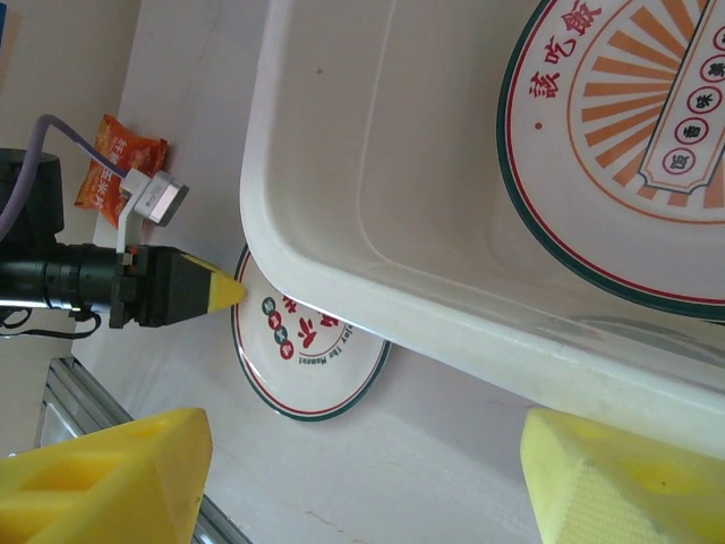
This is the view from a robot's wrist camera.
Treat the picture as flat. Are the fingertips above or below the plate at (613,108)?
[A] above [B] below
B
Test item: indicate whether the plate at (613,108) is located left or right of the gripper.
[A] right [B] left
A
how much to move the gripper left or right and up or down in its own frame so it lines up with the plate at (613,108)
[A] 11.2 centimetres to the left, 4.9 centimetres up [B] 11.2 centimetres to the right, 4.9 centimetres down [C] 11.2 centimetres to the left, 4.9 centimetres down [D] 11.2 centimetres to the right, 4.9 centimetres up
D
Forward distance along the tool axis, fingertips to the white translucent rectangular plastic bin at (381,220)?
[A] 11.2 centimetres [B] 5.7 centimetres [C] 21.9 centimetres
A
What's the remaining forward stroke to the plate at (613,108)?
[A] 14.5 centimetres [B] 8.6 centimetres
A
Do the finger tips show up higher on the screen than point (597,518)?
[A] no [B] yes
B
